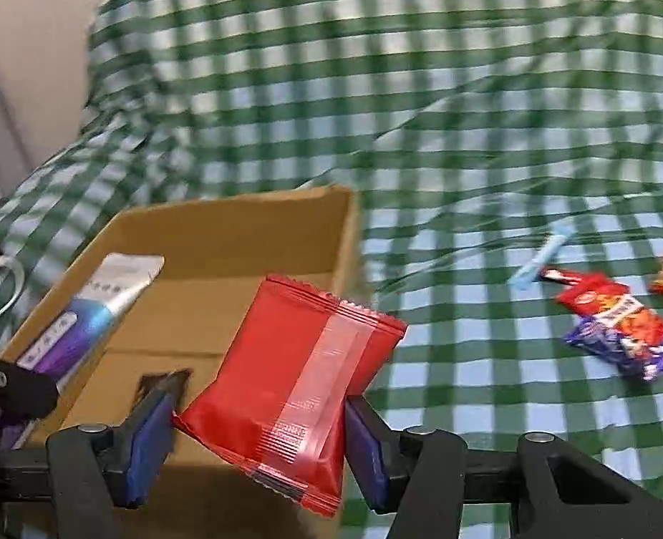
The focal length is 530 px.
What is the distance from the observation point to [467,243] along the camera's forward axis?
626mm

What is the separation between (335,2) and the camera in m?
0.708

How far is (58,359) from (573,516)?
22.0 centimetres

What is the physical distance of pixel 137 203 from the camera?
72.5 centimetres

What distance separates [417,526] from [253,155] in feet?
2.559

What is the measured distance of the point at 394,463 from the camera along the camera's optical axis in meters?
0.094

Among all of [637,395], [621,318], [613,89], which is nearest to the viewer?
[637,395]

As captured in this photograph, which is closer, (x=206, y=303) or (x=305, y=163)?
(x=206, y=303)

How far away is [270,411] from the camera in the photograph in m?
0.138

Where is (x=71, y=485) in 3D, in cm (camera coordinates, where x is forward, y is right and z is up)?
(6.9, -3.8, -3.3)

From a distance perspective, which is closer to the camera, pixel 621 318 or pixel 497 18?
pixel 621 318

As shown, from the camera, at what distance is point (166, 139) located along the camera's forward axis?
31.47 inches

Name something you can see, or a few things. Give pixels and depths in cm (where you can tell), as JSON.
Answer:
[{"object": "box", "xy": [335, 230]}, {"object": "red snack packet", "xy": [292, 387], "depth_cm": 14.4}]

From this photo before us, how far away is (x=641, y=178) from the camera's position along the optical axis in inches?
25.21

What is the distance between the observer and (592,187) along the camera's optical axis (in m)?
0.642

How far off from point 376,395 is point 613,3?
2.050ft

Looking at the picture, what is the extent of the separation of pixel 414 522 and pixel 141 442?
5.7 cm

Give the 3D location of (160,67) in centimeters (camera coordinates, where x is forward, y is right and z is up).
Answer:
(77.9, -26.5, 32.4)
